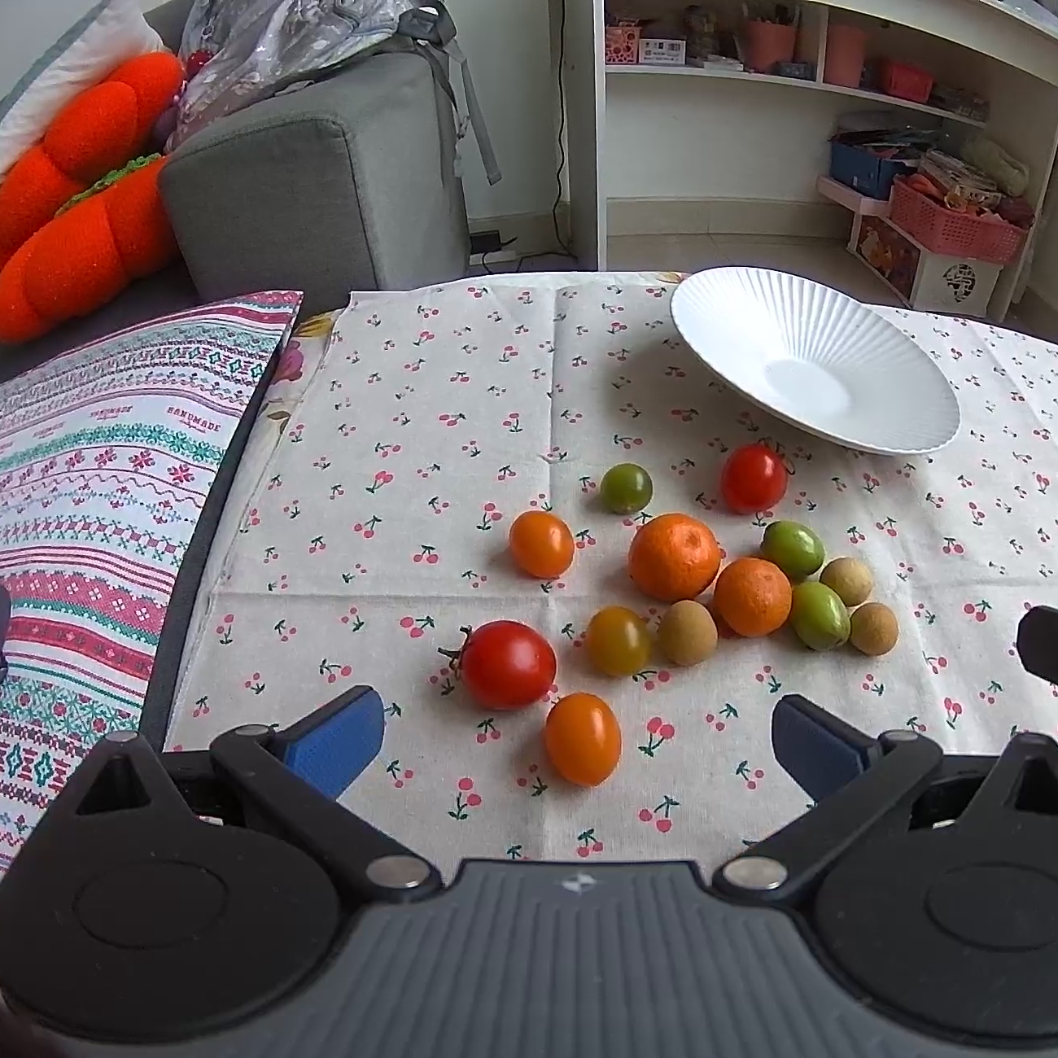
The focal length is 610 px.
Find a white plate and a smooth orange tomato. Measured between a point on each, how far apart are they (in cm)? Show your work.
White plate: at (793, 343), depth ≈ 40.7 cm
Smooth orange tomato: at (580, 732), depth ≈ 22.6 cm
Gap in the image plane ≈ 27.3 cm
Depth gap = 40.7 − 22.6 = 18.1 cm
Total distance = √(gap in the image plane² + depth gap²) = √(27.3² + 18.1²) = 32.8 cm
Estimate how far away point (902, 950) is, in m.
0.043
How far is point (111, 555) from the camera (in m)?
0.247
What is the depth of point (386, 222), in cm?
46.5
